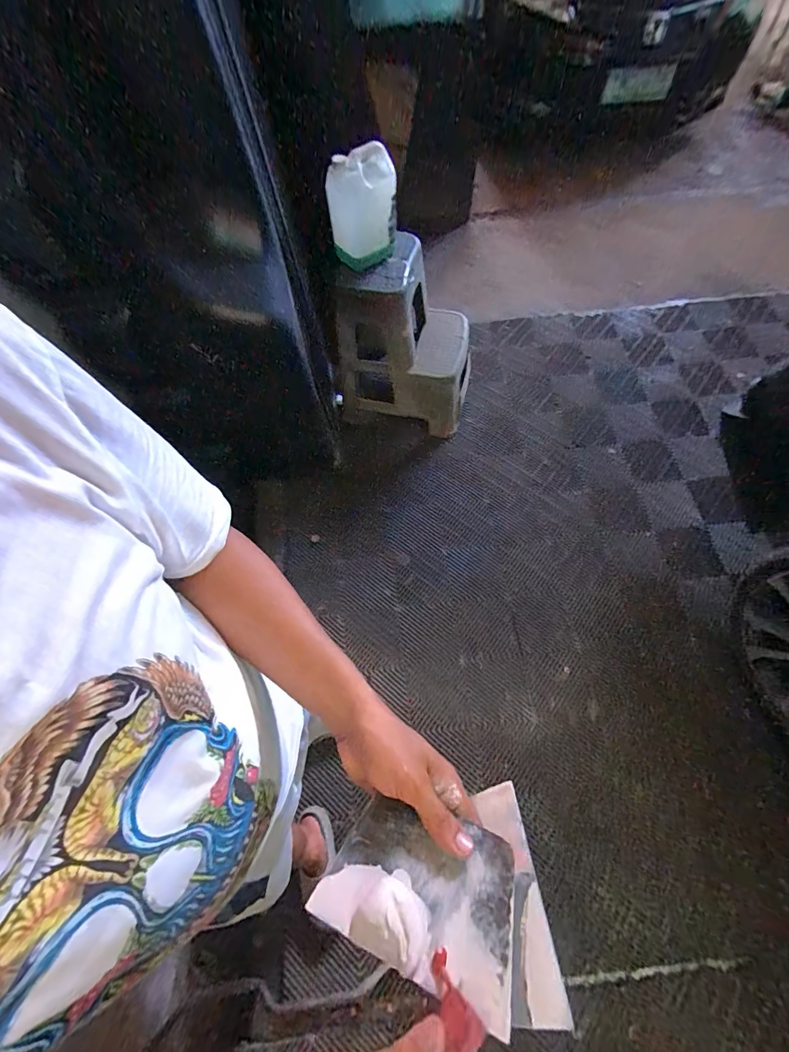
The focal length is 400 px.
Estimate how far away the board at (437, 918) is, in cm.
29.4
